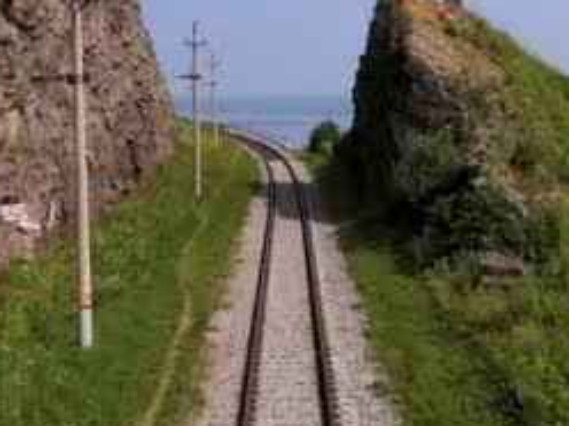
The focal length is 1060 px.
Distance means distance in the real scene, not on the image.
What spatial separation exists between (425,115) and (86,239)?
20.3m

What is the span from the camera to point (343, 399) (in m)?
17.4

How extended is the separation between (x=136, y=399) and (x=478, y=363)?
6.24 metres

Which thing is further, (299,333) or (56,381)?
(299,333)

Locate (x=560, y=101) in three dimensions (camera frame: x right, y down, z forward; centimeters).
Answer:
(1211, -487, 4593)

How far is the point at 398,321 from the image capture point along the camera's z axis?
2294 centimetres

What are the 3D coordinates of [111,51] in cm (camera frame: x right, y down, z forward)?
(-689, -644, 4300)

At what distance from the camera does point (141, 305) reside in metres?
24.0

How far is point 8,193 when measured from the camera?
26540 millimetres

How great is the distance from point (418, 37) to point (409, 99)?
4.20 m

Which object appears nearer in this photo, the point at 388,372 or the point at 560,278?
the point at 388,372

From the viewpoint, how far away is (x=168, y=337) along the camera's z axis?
853 inches

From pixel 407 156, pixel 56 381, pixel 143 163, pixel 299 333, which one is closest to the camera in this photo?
pixel 56 381

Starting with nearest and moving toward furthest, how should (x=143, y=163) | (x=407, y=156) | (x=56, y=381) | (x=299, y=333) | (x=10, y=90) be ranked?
(x=56, y=381) < (x=299, y=333) < (x=10, y=90) < (x=407, y=156) < (x=143, y=163)

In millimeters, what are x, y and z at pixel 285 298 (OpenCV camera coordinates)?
(34, 2103, 25728)

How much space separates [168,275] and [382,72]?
21.1 meters

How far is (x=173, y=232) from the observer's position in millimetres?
35438

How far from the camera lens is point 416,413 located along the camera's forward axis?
16.7 metres

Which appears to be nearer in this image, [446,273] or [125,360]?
[125,360]

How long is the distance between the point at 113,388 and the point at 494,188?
14.2m

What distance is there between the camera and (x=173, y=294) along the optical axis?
25.8m

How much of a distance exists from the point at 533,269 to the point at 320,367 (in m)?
8.46

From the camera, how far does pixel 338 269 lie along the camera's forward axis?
30012 millimetres
